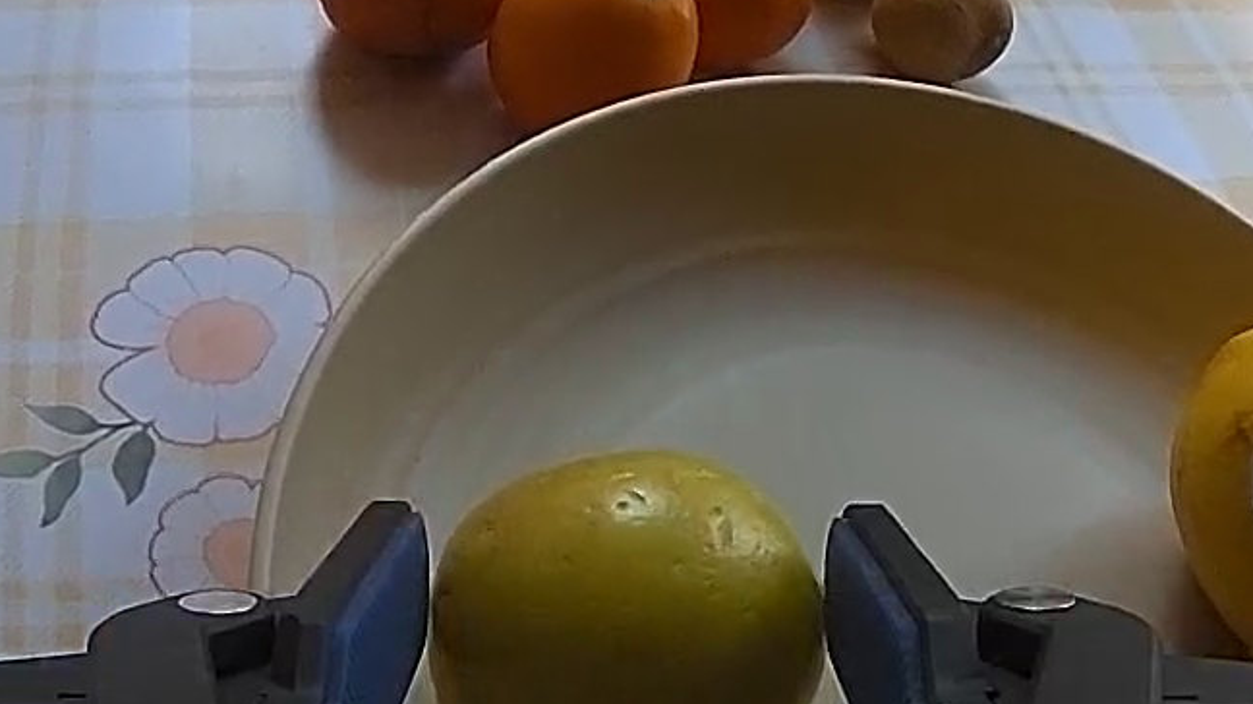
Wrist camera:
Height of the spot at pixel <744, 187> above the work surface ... 0.016 m
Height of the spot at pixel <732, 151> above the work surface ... 0.021 m
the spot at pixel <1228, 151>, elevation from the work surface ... 0.000 m
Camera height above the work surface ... 0.187 m
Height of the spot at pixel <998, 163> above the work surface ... 0.021 m
